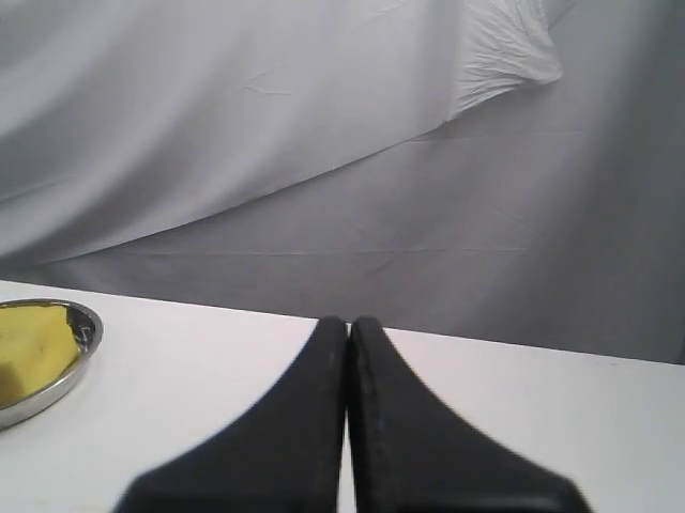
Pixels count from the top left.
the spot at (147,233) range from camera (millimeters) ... 1282
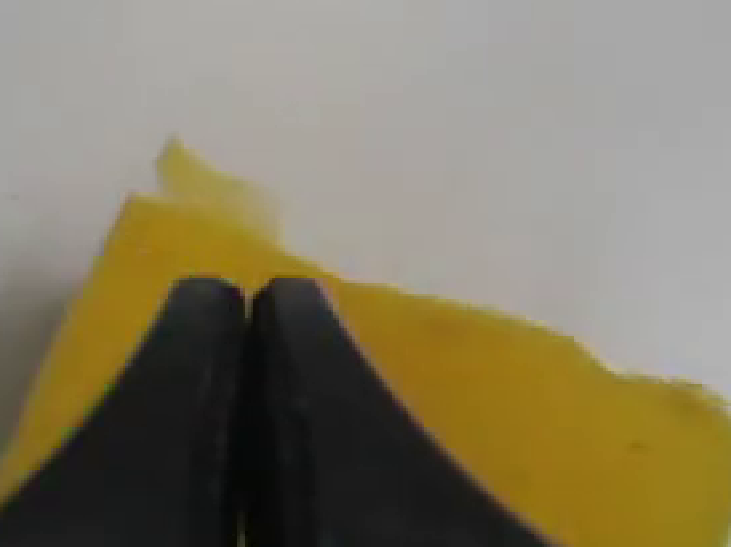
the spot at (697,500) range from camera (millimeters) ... 229
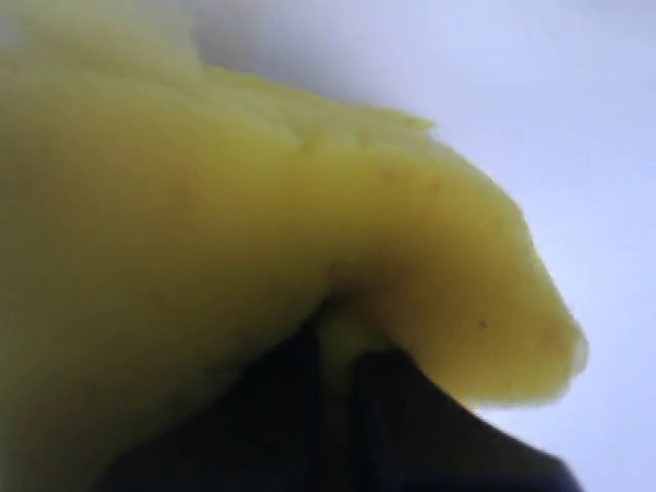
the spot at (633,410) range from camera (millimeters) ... 171
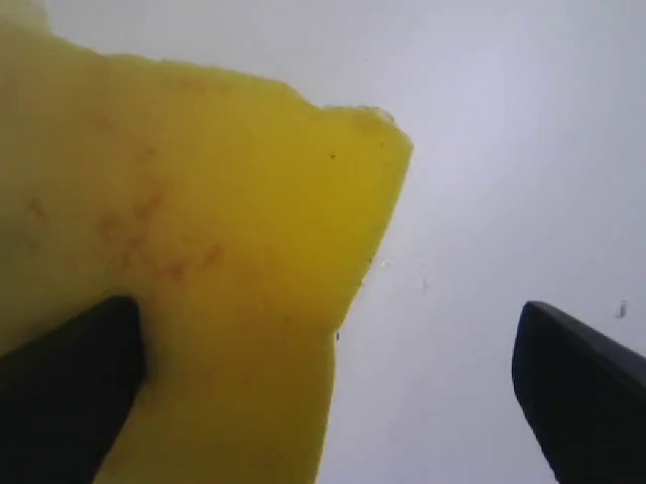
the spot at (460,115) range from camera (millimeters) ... 193
